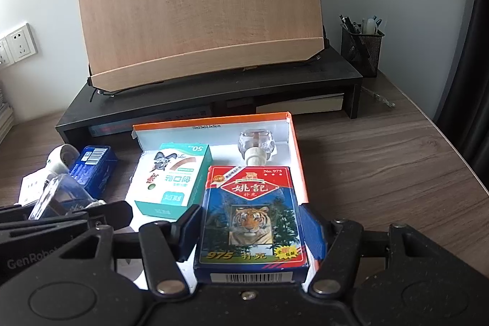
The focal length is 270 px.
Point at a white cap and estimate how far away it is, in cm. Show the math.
Position in the image: (256, 157)
Edges: (244, 156), (266, 156)
Apparent size = 266 - 244 = 22 px
Real size ≈ 2.7 cm
Depth = focal length * real size / apparent size = 270 * 2.7 / 22 = 33.1 cm
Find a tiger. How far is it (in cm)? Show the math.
Position in the image: (250, 228)
Edges: (230, 226), (271, 225)
Apparent size = sqrt((271 - 230)^2 + (226 - 225)^2) = 41 px
Real size ≈ 2.1 cm
Depth = focal length * real size / apparent size = 270 * 2.1 / 41 = 13.8 cm
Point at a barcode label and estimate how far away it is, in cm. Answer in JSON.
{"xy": [97, 154], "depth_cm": 36.0}
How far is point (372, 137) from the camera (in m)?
0.379
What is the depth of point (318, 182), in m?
0.327
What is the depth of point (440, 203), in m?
0.272
